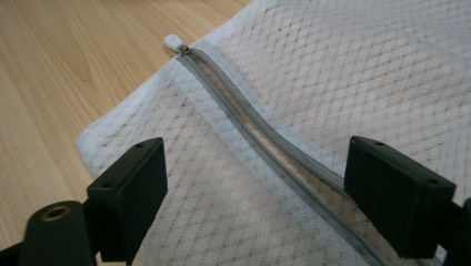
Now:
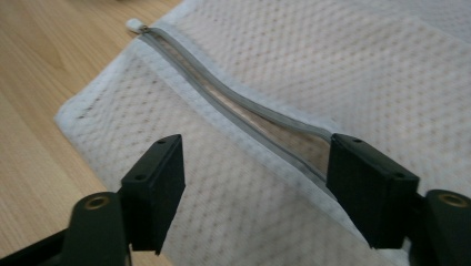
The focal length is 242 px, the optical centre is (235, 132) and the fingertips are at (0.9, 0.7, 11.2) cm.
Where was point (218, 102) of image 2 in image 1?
[260, 145]
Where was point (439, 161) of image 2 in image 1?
out of view
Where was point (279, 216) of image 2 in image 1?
out of view
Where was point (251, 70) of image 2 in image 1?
[303, 112]
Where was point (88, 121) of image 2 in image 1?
[111, 151]
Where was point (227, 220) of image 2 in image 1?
out of view
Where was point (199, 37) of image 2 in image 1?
[244, 64]
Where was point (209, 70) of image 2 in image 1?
[253, 106]
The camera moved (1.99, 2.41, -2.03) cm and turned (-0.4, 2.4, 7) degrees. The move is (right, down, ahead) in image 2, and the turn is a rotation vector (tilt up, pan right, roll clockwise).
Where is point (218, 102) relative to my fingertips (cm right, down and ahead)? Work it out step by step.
In image 1: (260, 145)
Lens distortion: small
With the camera's turn undone = (260, 145) rotated by (0.4, -2.4, -7) degrees = (251, 141)
Parallax in y = 141 − 102 = 39 px
Pixels from centre = 141 − 132 = 9 px
Depth = (focal length × move down − pixels from centre × move ahead) / parallax = (242 × 2.41 − 9 × (-2.03)) / 39 = (583.22 − (-18.27)) / 39 = 601.49 / 39 = 15.4 cm
Right of the camera = (x − centre x) × depth / focal length = (218 − 235) × 15.4 / 242 = -1.1 cm
Down from the camera = (y − centre y) × depth / focal length = (102 − 132) × 15.4 / 242 = -1.9 cm
Offset = (right, down, depth) − fingertips = (-1.1, -1.9, 15.4) − (0.9, 0.7, 11.2) = (-2.0, -2.6, 4.2) cm
Between the fingers? no
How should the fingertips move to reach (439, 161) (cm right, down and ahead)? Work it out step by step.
In image 1: out of view, so can't triangulate
Depth by eye ≈ 13.2 cm
Right of the camera ≈ 11.3 cm
Down from the camera ≈ 1.6 cm
Offset = (right, down, depth) − fingertips = (11.3, 1.6, 13.2) − (0.9, 0.7, 11.2) = (10.4, 0.9, 2.0) cm
Between the fingers? no
